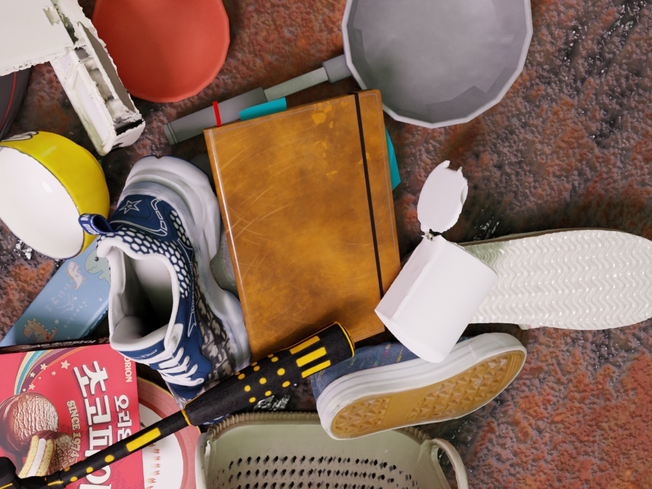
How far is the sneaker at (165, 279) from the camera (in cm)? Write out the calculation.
Opposite edges: (138, 160), (193, 398)
Physical span across the line of sight ≈ 21.1 cm
Span in pixels = √((193 - 138)² + (398 - 160)²) = 244 px
Focal length ≈ 620 px
Depth = focal length × physical span / span in pixels = 620 × 21.1 / 244 = 53.6 cm
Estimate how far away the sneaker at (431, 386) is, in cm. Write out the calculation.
Opposite edges: (316, 401), (524, 360)
Physical span across the line of sight ≈ 21.6 cm
Span in pixels = √((524 - 316)² + (401 - 360)²) = 212 px
Depth = focal length × physical span / span in pixels = 620 × 21.6 / 212 = 63.2 cm
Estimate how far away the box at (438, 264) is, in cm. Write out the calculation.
Opposite edges: (461, 169), (395, 338)
Physical span across the line of sight ≈ 16.5 cm
Span in pixels = √((461 - 395)² + (338 - 169)²) = 181 px
Depth = focal length × physical span / span in pixels = 620 × 16.5 / 181 = 56.5 cm
